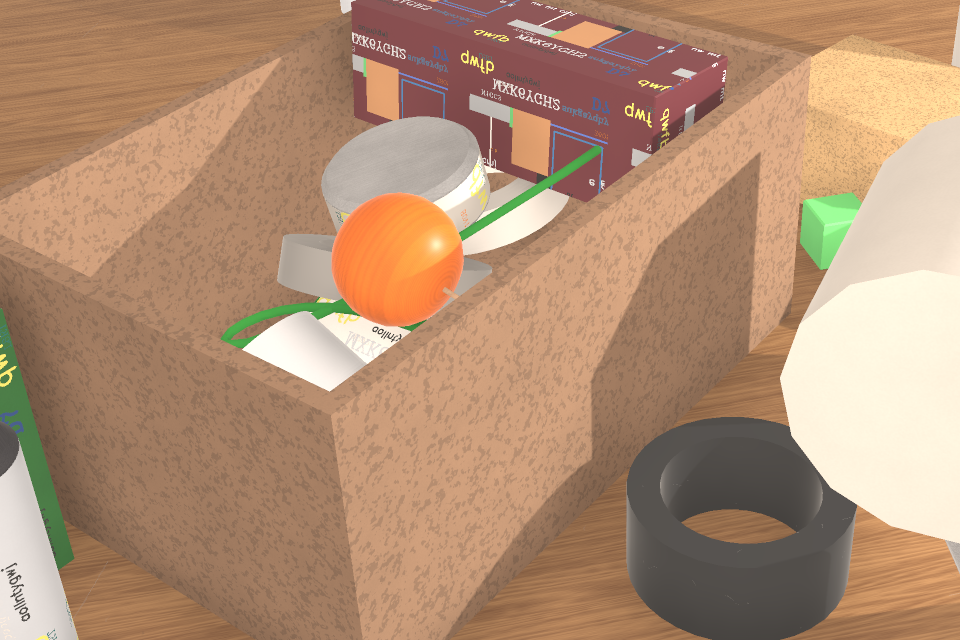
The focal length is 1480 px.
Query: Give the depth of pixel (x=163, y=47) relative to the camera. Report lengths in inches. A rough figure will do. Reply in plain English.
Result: 50 in or so.
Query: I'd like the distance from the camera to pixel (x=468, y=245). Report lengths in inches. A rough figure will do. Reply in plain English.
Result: Looks like 32 in.
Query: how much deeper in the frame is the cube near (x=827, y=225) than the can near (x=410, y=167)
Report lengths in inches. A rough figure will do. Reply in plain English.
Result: Close to 6 in.
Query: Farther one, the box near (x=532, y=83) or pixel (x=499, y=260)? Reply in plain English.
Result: Pixel (x=499, y=260) is more distant.
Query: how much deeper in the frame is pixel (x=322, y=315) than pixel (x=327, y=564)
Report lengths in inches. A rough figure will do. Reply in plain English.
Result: Depth difference is 5 in.
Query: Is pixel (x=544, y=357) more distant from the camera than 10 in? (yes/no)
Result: Yes.
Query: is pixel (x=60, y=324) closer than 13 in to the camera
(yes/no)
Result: No.
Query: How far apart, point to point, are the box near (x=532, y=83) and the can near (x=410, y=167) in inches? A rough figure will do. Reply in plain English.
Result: It's about 3 in.
